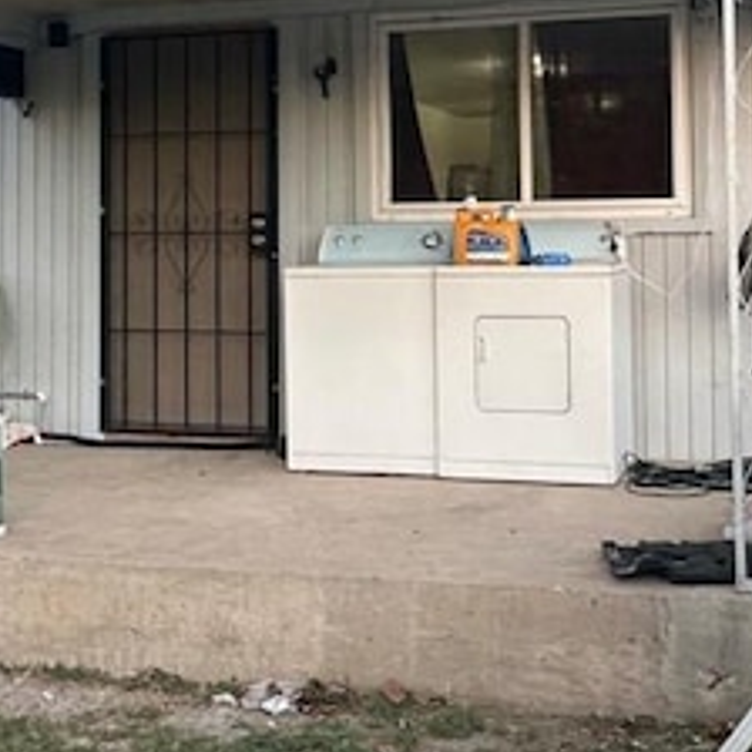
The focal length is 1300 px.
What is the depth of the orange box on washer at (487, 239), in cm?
534.0
